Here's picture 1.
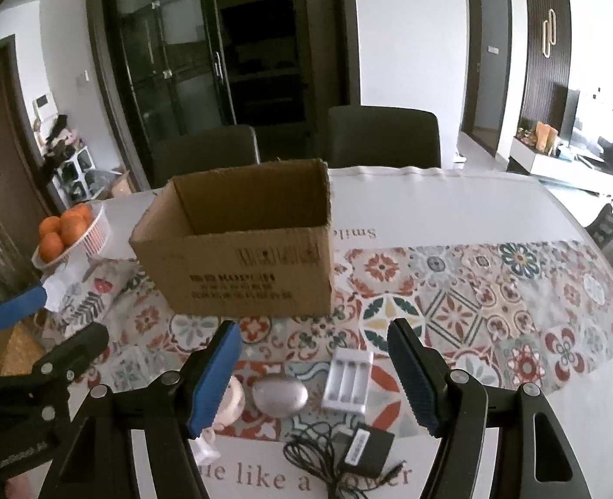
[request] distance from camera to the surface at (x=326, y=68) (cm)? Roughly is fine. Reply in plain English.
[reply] 129cm, roughly.
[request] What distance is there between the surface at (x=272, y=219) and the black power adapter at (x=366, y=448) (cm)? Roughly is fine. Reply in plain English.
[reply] I'd say 33cm.
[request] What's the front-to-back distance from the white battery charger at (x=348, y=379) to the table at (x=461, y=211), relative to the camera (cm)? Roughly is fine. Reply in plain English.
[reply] Estimated 21cm.
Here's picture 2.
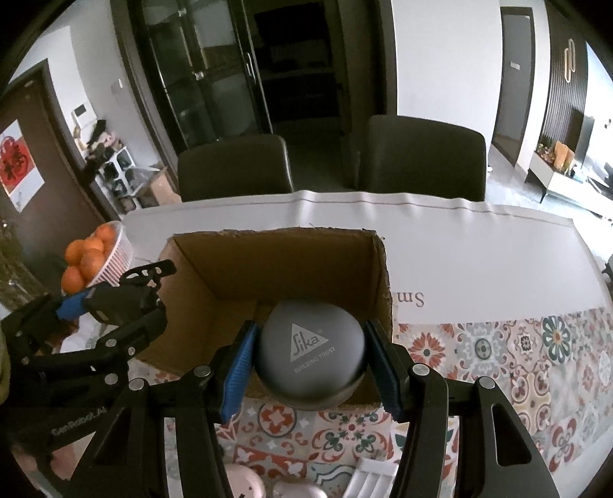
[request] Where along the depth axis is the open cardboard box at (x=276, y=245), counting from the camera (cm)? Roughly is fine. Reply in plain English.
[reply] 22cm or so.
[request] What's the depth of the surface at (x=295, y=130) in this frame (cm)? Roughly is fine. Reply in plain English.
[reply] About 173cm.
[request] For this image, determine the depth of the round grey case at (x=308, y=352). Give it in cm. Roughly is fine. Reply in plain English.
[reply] The depth is 9cm.
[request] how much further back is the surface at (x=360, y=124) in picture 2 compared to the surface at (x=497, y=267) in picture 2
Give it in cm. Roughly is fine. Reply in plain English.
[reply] 94cm, approximately.
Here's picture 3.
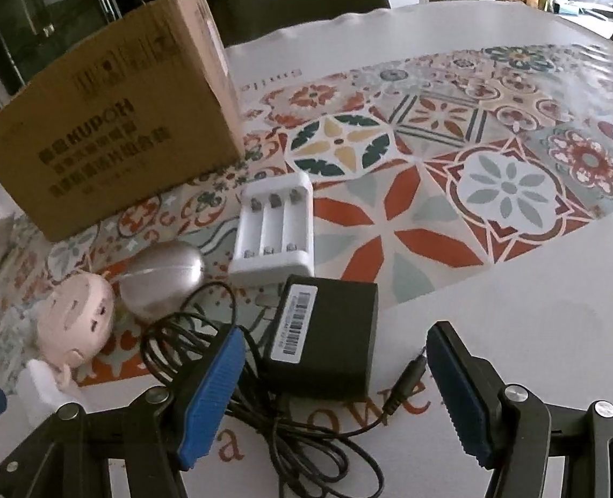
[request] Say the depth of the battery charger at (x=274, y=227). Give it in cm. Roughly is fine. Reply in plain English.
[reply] Around 20cm.
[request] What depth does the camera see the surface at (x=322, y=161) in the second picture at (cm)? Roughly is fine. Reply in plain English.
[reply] The depth is 177cm.
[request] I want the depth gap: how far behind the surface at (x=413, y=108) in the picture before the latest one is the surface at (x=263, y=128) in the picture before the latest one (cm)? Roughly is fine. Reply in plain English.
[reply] My estimate is 32cm.
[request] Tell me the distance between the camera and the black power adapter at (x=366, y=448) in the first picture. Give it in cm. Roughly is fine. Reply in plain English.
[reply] It's roughly 19cm from the lens.
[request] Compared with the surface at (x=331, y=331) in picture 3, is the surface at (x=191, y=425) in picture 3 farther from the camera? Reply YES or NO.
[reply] NO
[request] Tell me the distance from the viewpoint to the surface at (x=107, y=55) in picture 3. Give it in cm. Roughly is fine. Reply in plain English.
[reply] Roughly 16cm from the viewpoint.
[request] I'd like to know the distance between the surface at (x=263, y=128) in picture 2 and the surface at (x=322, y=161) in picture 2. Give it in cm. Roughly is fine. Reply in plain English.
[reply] It comes to 65cm.
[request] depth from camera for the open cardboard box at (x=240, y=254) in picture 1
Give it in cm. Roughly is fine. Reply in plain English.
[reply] Depth: 26cm.
